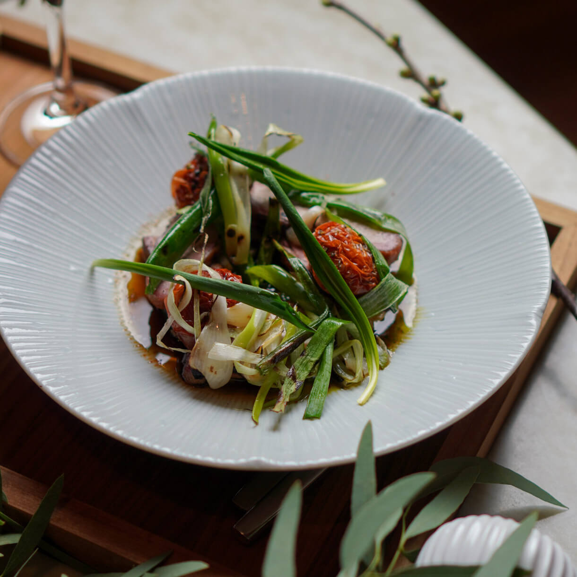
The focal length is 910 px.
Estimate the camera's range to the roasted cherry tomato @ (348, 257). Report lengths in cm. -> approximately 44.2 cm
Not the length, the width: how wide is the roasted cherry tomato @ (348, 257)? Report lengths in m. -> approximately 0.030 m
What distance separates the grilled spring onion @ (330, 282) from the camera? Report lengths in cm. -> approximately 43.3 cm
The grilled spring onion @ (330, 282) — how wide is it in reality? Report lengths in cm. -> approximately 0.8 cm
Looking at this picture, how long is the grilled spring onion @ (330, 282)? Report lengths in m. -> approximately 0.116 m
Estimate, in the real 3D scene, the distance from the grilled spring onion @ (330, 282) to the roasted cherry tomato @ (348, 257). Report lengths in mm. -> approximately 17 mm
